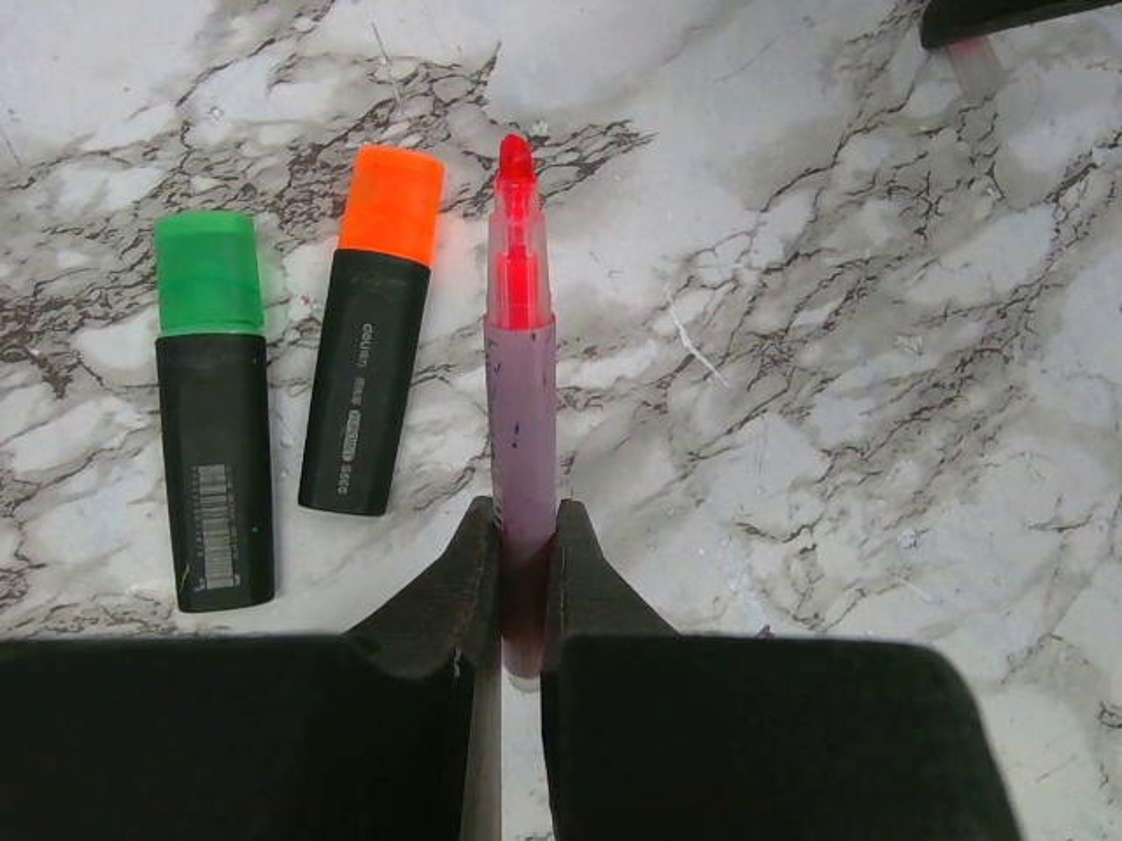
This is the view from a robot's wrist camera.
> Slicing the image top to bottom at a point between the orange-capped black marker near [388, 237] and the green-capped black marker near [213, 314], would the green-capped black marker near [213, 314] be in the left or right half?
Left.
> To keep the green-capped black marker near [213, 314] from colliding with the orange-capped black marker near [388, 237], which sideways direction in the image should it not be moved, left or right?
Right.
